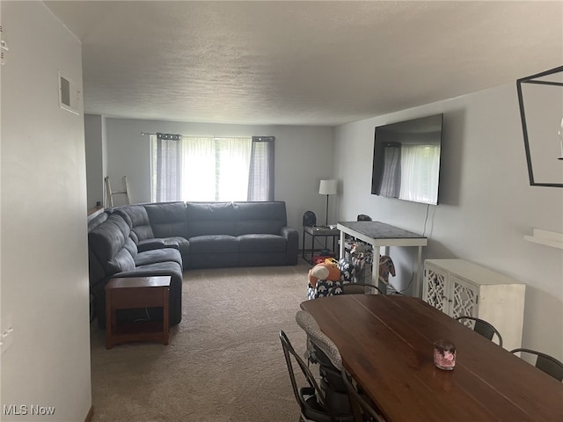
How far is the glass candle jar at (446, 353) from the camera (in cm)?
171.9
